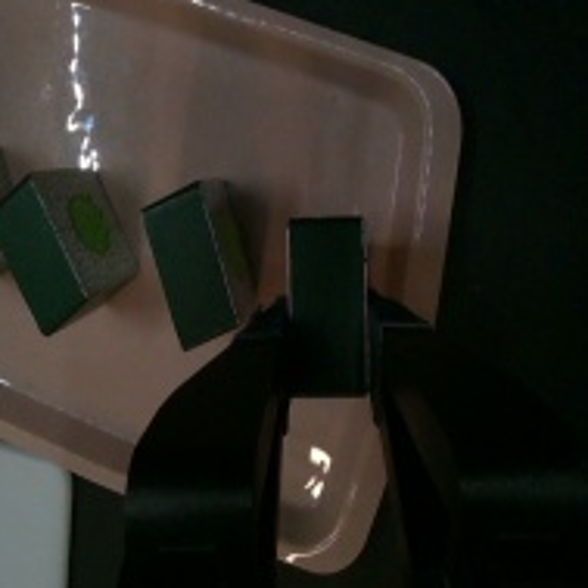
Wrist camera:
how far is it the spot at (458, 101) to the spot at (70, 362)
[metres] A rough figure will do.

Somewhere around 0.17 m.

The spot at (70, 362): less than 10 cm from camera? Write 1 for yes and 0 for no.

0

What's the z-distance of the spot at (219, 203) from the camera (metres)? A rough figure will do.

About 0.16 m from the camera.

